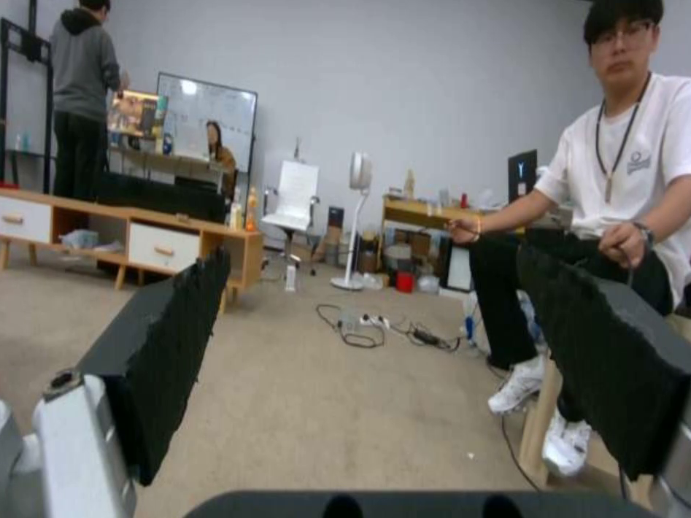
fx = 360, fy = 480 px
Operator: Estimate the distance between the camera and the spot at (187,195).
1. 2.41 meters 2. 4.38 meters 3. 1.33 meters 4. 7.95 meters
Robot: 1.
Operator: How far away from the viewer does the spot at (465,138) sit?
1. 5.10 meters 2. 11.11 meters 3. 24.18 meters
Robot: 1.
Operator: Between the spot at (278,441) and the spot at (113,219), which is at greater depth?
1. the spot at (278,441) 2. the spot at (113,219)
Robot: 2.
Operator: Which is farther away in this picture, the spot at (587,220) or the spot at (178,74)?
1. the spot at (587,220) 2. the spot at (178,74)
Robot: 2.
Operator: i need the depth for the spot at (392,76)
1. 8.26 meters 2. 5.13 meters
Robot: 2.
Operator: Estimate the true distance between the spot at (187,195) and the spot at (113,219).
1. 0.22 meters 2. 0.48 meters
Robot: 2.
Operator: Compute the norm of the vector from the spot at (587,220) to the spot at (278,441).
1. 0.66 meters 2. 0.35 meters 3. 1.24 meters
Robot: 3.
